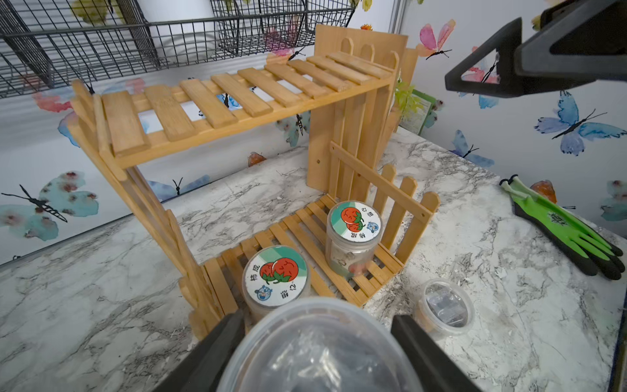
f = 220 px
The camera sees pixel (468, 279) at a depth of 0.391 meters.
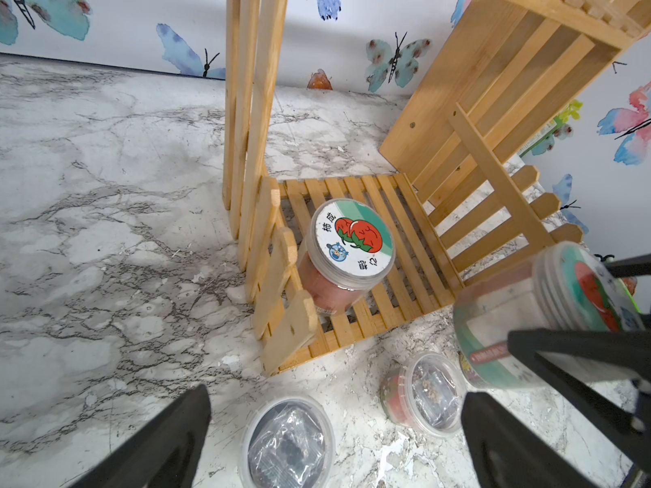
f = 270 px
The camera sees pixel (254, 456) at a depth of 0.188 meters.
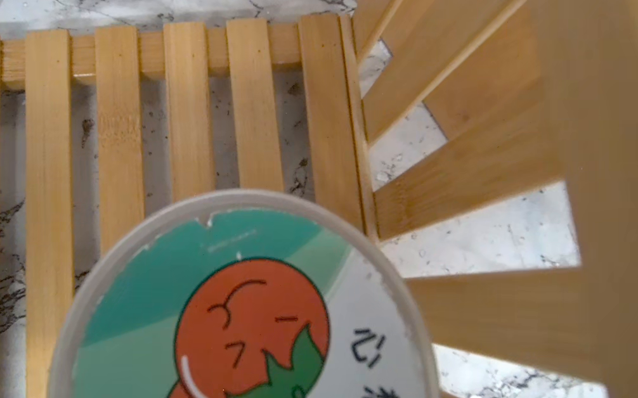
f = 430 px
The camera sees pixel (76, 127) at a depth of 0.181 meters.
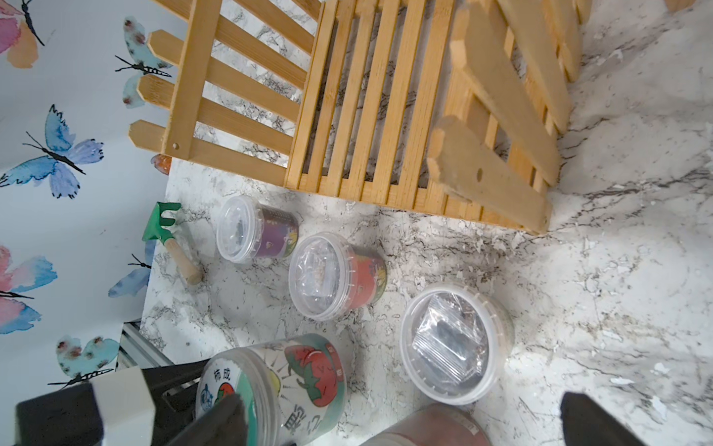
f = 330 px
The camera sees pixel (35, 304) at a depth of 0.627 meters.
